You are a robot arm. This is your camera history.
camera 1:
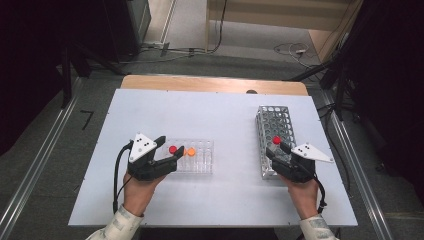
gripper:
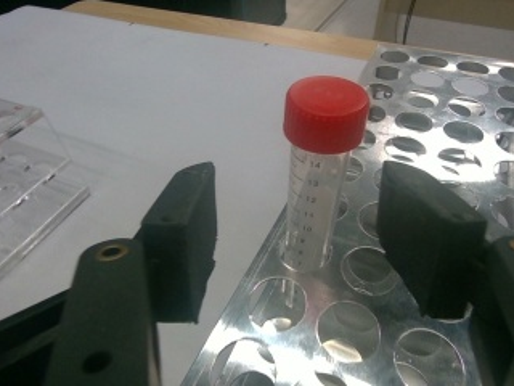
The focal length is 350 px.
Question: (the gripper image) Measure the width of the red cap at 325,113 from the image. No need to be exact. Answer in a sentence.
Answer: The breadth of the red cap at 325,113 is about 0.02 meters.

